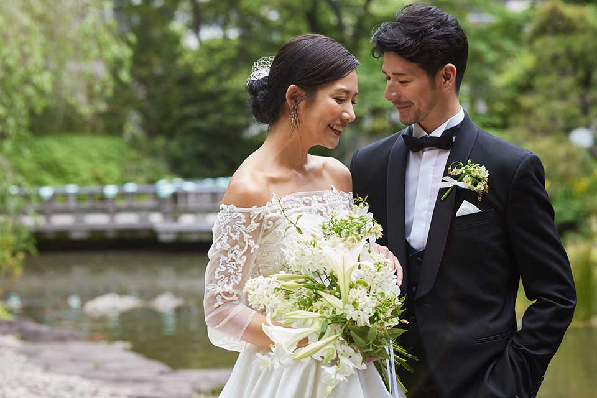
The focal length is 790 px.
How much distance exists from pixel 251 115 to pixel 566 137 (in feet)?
45.5

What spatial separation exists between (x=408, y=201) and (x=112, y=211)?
18056 mm

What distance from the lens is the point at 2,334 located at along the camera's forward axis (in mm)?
9680

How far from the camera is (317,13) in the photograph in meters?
22.4

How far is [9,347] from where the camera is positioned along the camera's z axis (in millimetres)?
8883

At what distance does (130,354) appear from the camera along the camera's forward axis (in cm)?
869

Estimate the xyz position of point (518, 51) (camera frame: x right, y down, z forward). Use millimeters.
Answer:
(6139, -4095, 22031)

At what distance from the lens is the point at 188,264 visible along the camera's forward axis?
683 inches

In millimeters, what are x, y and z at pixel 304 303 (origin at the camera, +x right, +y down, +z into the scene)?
(17, 302, 2291)

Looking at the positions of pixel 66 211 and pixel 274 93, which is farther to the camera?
pixel 66 211

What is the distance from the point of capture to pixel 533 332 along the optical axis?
8.01 feet

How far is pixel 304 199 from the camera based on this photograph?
277cm

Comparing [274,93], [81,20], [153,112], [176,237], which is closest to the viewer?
[274,93]

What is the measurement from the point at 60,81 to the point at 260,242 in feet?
26.2

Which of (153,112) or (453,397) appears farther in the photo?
(153,112)

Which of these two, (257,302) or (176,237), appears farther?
(176,237)

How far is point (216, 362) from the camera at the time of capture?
8680 millimetres

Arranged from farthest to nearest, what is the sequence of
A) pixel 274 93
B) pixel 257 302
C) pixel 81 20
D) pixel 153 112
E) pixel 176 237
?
pixel 153 112 > pixel 176 237 > pixel 81 20 > pixel 274 93 > pixel 257 302

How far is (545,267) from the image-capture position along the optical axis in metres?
2.47

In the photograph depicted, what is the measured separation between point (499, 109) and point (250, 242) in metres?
20.0

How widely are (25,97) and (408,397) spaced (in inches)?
298

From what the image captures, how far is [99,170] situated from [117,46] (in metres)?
16.7

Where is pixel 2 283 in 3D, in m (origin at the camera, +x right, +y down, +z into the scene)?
(-5.61, 1.61, 14.97)
